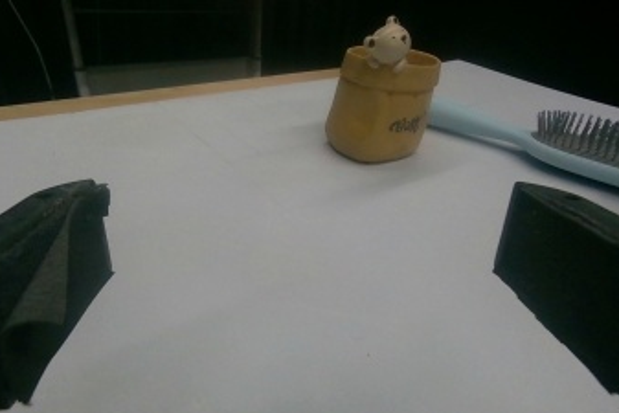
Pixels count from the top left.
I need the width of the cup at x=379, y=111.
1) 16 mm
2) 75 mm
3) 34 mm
2) 75 mm
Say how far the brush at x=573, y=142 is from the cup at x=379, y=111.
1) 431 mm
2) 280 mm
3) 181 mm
3) 181 mm
